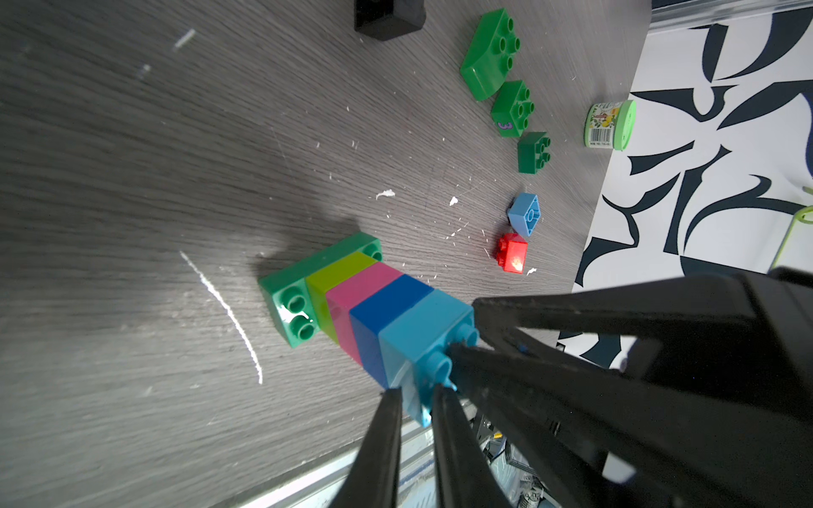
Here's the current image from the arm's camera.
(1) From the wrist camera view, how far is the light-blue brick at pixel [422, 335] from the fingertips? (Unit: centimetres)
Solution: Estimated at 2.2 cm.
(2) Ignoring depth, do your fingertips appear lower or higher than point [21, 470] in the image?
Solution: The fingertips are higher in the image.
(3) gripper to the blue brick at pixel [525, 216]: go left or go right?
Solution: Right, as far as I can tell.
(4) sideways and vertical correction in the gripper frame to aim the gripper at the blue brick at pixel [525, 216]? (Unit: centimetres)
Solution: You'd move 12.0 cm to the right and 2.4 cm down.
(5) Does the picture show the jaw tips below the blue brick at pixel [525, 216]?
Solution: Yes.
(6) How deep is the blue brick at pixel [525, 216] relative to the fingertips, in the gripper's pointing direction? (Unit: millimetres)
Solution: 223 mm or so.
